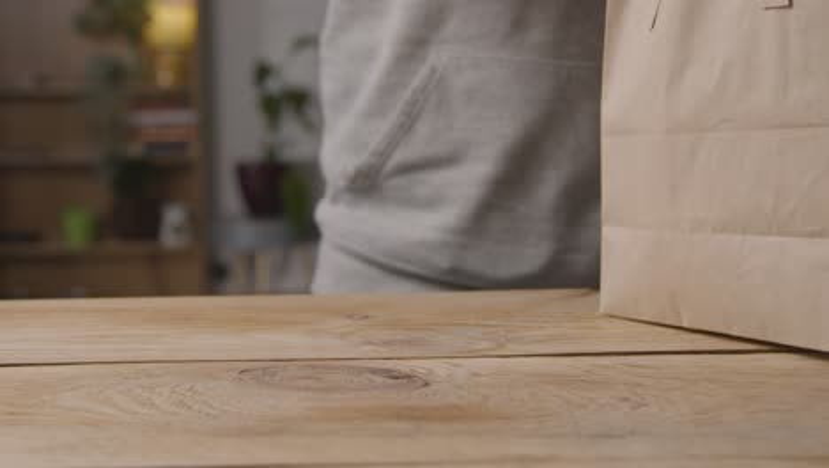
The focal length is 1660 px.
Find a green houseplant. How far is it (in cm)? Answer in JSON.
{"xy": [271, 165], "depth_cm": 458.7}
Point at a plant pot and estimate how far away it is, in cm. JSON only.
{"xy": [261, 187], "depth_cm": 458.4}
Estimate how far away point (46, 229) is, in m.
4.732
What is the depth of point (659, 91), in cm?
202.1
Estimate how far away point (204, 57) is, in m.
4.683
